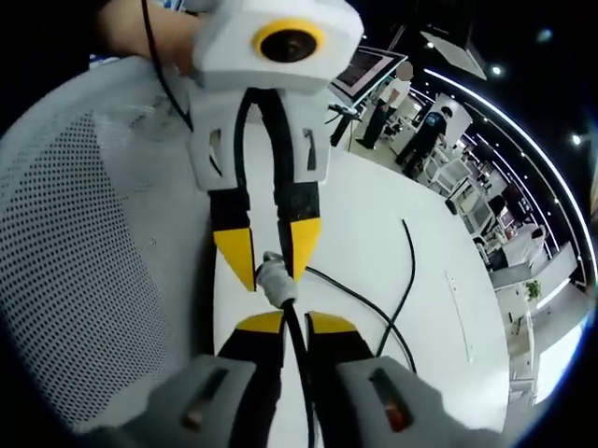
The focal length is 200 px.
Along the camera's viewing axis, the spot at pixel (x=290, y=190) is 11.5 cm out.
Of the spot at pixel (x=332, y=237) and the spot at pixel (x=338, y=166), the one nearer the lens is the spot at pixel (x=332, y=237).
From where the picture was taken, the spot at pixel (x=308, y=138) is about 11.3 cm away.
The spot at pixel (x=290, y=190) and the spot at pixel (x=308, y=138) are 3.5 cm apart.
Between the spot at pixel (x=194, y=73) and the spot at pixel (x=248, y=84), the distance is 3.0 cm.
